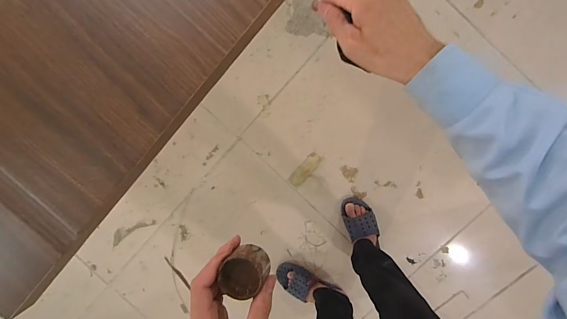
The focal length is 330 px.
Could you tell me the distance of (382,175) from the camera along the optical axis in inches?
47.17

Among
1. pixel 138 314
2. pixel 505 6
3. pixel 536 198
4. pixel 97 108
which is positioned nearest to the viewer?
pixel 536 198

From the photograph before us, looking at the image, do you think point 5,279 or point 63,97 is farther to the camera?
point 5,279

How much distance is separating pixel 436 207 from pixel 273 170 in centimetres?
61.1

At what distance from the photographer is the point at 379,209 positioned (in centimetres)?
121.6

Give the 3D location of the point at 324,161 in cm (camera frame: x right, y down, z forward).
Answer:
(15.1, 0.7, 120.0)

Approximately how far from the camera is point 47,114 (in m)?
0.381

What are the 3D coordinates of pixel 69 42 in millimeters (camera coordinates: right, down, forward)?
(-234, -128, 357)

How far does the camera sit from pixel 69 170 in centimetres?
38.6

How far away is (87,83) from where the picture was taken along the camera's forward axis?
365mm

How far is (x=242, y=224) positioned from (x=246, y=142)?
32.0 centimetres

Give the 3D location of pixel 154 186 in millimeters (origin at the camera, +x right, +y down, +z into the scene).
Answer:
(-512, 106, 1291)

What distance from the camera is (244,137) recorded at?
122.1 centimetres

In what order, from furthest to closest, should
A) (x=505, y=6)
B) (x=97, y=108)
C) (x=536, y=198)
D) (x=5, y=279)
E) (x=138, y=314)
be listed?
(x=138, y=314) > (x=505, y=6) > (x=5, y=279) > (x=97, y=108) > (x=536, y=198)

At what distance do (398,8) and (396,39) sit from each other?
30 mm

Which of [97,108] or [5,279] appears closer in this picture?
[97,108]

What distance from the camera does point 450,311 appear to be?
48.74 inches

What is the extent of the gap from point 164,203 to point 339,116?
765 millimetres

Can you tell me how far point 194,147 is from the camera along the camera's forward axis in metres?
1.236

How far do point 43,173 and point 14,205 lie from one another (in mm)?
56

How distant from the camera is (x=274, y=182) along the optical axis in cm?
123.6

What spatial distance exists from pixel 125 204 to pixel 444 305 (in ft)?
4.322

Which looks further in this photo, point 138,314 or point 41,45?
point 138,314
